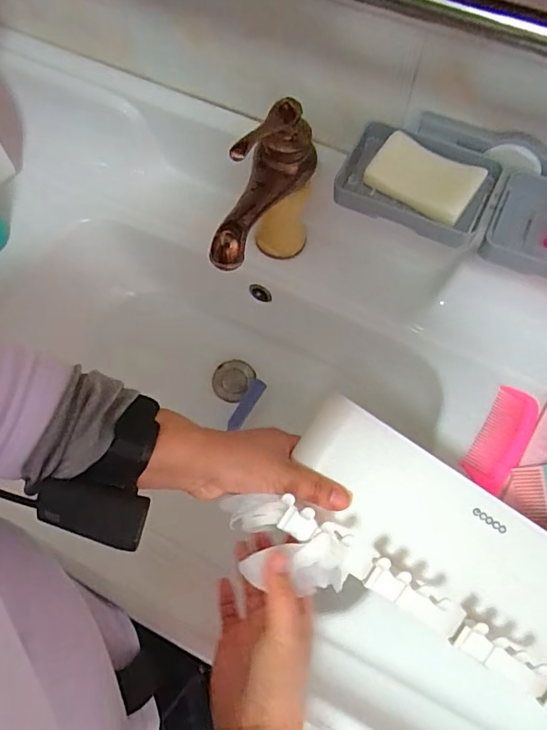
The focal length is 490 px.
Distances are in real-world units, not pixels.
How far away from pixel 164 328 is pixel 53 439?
0.40 m

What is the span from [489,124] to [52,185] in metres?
0.53

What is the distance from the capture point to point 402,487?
15.32 inches

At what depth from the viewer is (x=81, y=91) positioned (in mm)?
598

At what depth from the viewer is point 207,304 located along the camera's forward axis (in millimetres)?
667

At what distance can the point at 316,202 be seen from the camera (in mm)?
570

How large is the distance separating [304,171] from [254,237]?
5.39 inches

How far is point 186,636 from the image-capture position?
0.42 metres

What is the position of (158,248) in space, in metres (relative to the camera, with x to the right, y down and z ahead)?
(-0.147, -0.148, 0.624)

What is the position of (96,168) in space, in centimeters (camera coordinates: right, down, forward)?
(-22.6, -25.1, 62.7)

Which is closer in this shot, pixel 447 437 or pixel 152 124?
pixel 447 437

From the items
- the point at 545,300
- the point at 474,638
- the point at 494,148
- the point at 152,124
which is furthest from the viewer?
the point at 152,124

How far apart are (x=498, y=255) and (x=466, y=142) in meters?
0.11

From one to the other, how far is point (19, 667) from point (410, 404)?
454mm

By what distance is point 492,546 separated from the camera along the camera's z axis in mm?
385

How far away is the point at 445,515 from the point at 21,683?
0.31 meters

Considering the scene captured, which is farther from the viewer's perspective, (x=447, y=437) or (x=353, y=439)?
(x=447, y=437)

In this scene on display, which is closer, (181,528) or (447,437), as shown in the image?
(181,528)

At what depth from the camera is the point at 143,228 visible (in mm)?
613

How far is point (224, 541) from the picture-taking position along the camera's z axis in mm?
425

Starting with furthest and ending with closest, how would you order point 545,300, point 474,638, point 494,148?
1. point 545,300
2. point 494,148
3. point 474,638

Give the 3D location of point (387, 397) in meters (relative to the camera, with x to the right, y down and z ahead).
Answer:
(0.134, 0.038, 0.576)

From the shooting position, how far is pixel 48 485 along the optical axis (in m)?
0.32
